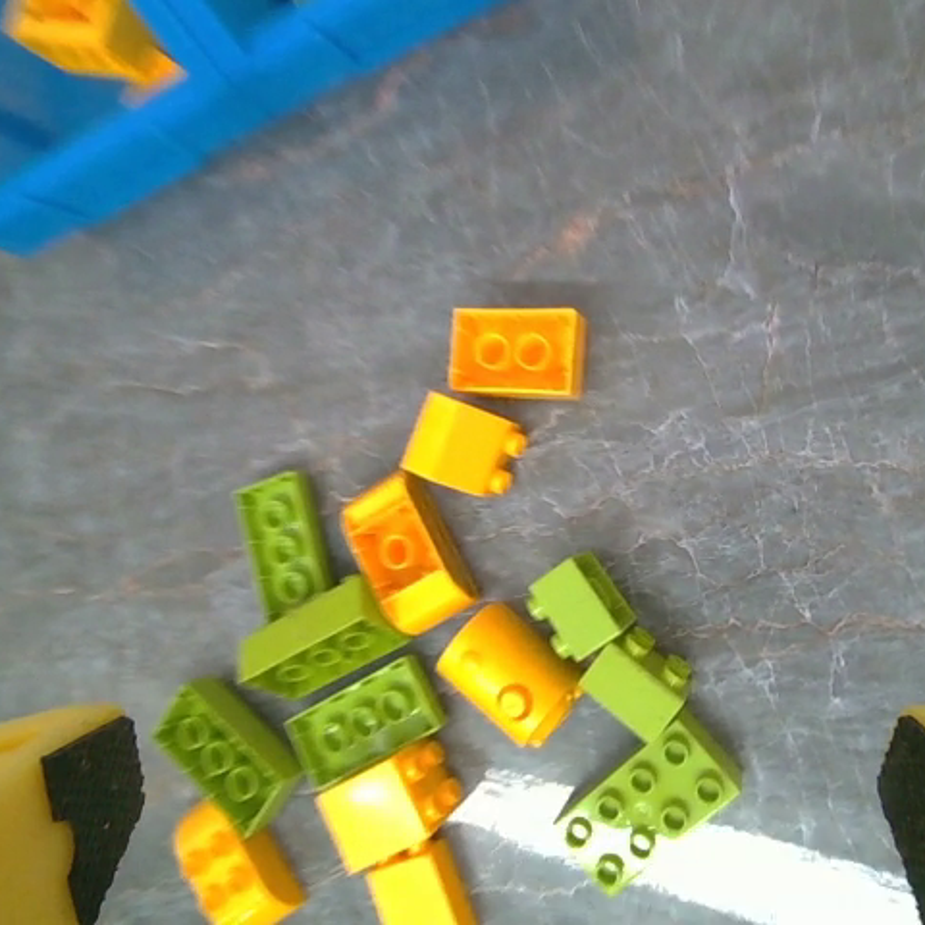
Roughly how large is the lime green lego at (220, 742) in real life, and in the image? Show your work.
Actual size ≈ 6.7 cm
Edges: (177, 695), (279, 806)
Size in the image = √((279 - 177)² + (806 - 695)²) = 151 px
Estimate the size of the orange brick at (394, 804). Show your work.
Actual size ≈ 4.9 cm
Edges: (332, 836), (449, 777)
Size in the image = √((449 - 332)² + (836 - 777)²) = 131 px
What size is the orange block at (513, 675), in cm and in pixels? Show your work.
Actual size ≈ 5.0 cm
Edges: (462, 628), (563, 720)
Size in the image = √((563 - 462)² + (720 - 628)²) = 137 px
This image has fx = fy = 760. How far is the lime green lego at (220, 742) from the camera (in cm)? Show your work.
Distance from the camera = focal length × actual size / size in the image = 760 × 6.7 / 151 = 33.7 cm
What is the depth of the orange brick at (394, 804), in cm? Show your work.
Distance from the camera = focal length × actual size / size in the image = 760 × 4.9 / 131 = 28.4 cm
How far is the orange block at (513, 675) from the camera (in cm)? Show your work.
Distance from the camera = focal length × actual size / size in the image = 760 × 5.0 / 137 = 27.7 cm
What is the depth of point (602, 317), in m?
0.297
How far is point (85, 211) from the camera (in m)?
0.346
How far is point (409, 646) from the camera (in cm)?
31.6
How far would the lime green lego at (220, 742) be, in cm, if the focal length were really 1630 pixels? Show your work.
Distance from the camera = focal length × actual size / size in the image = 1630 × 6.7 / 151 = 72.3 cm
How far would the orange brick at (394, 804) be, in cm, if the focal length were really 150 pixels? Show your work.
Distance from the camera = focal length × actual size / size in the image = 150 × 4.9 / 131 = 5.6 cm
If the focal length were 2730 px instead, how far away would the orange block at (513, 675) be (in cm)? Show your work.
Distance from the camera = focal length × actual size / size in the image = 2730 × 5.0 / 137 = 99.6 cm
